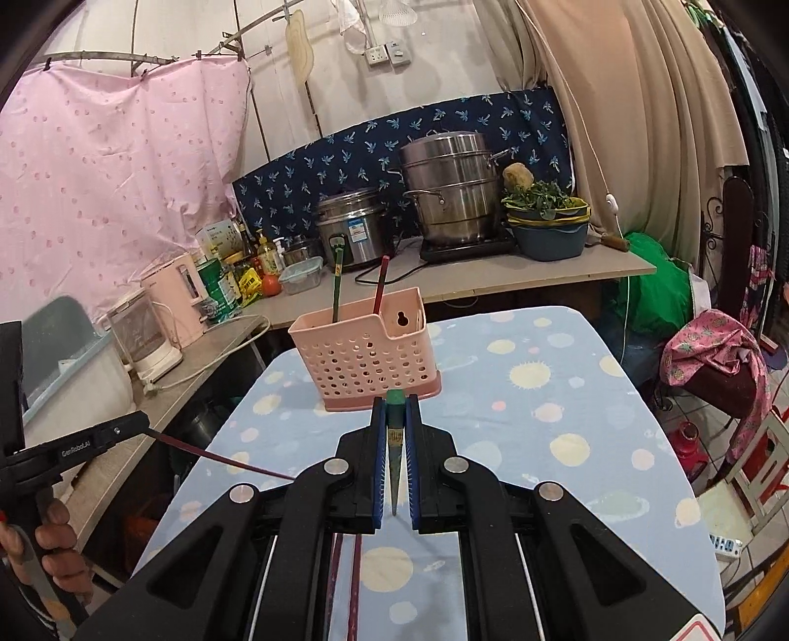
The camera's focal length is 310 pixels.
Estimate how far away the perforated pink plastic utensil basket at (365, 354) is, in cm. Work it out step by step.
Actual span ≈ 18.3 cm
Edges: (307, 369), (430, 339)
Span in pixels = √((430 − 307)² + (369 − 339)²) = 127 px
Distance = focal length × actual span ÷ span in pixels = 310 × 18.3 ÷ 127 = 44.7 cm
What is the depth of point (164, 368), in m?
0.60
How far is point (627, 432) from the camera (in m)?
0.27
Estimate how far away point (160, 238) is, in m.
0.79
